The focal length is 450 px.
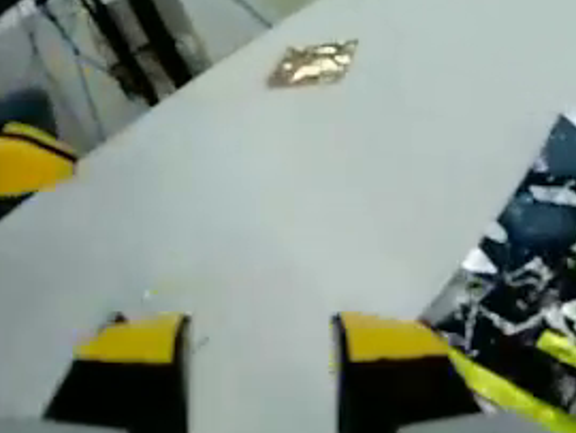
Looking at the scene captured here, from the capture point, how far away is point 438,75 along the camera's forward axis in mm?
276

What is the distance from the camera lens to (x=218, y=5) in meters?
1.825

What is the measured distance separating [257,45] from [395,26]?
5.34 inches

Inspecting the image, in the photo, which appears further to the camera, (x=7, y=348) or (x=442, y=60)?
(x=442, y=60)

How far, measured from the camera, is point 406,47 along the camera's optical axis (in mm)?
312

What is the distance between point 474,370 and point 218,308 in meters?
0.119

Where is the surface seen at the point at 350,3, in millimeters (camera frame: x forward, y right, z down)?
(401, 65, -208)

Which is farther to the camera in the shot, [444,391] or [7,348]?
[7,348]

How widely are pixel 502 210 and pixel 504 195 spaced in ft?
0.039

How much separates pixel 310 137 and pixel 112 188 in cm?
15.1

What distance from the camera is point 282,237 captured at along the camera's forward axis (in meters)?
0.228

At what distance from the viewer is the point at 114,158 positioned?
13.38 inches

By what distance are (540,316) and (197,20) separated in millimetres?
1944

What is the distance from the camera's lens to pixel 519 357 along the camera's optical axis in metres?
0.143

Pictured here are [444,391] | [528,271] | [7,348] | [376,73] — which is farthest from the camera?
[376,73]

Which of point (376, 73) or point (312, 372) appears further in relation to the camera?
point (376, 73)

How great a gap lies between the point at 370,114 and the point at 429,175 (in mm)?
72

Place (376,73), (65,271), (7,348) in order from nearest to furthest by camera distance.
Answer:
(7,348) < (65,271) < (376,73)

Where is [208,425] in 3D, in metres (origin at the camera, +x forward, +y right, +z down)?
(0.169, -0.031, 0.088)

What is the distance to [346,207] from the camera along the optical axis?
22.8cm

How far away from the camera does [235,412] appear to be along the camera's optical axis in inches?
6.68

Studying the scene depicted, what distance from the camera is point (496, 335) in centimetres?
15.3

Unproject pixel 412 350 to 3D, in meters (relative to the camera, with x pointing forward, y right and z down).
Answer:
(0.097, 0.028, 0.032)
